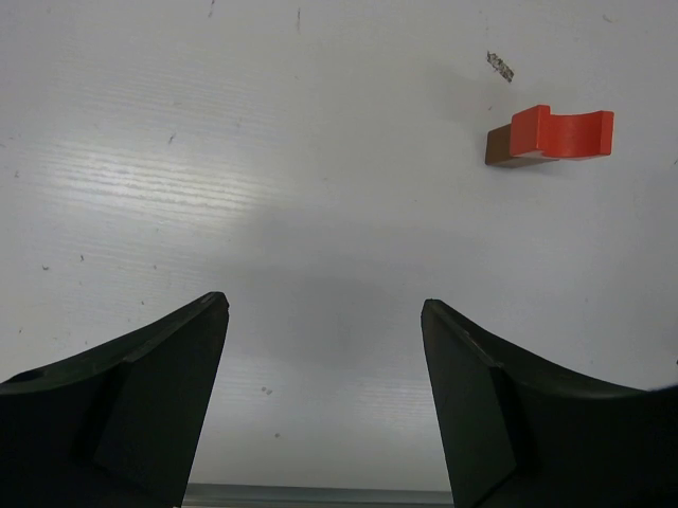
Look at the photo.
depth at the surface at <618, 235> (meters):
0.393
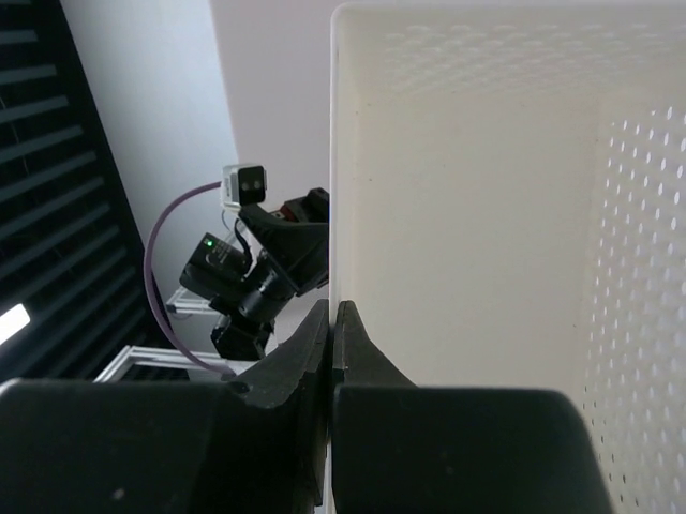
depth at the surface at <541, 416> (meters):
0.032
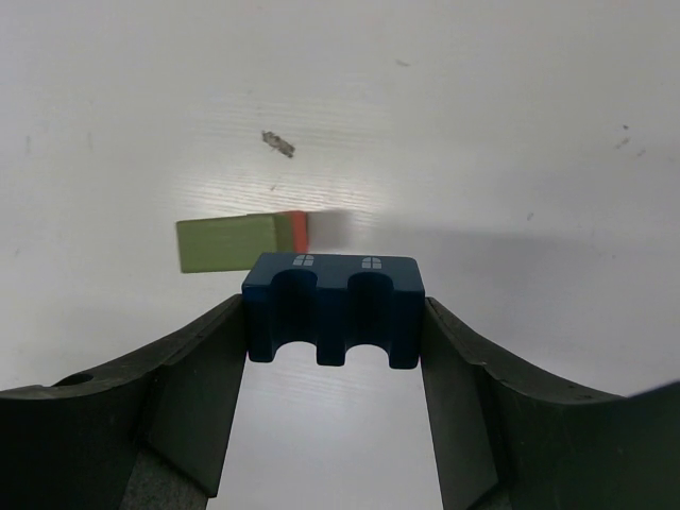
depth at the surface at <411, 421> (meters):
0.347
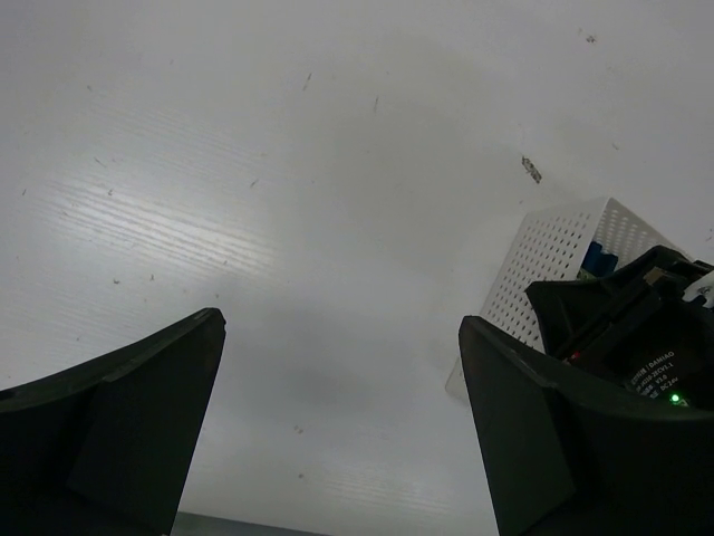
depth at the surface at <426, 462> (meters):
0.408
